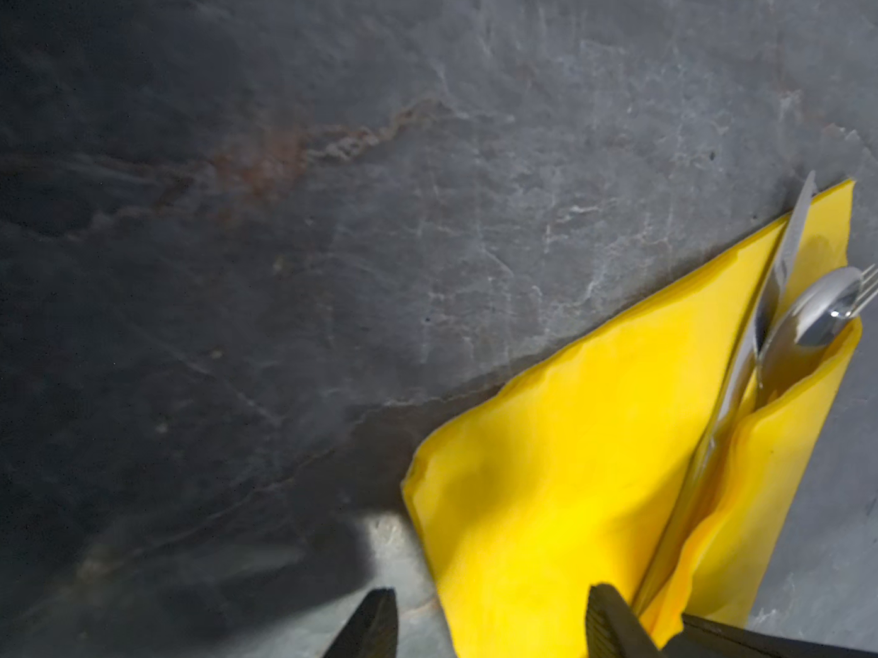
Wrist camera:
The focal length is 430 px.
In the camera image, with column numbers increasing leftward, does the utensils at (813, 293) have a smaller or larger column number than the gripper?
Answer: Smaller.
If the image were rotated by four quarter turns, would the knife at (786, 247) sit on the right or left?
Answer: Right.
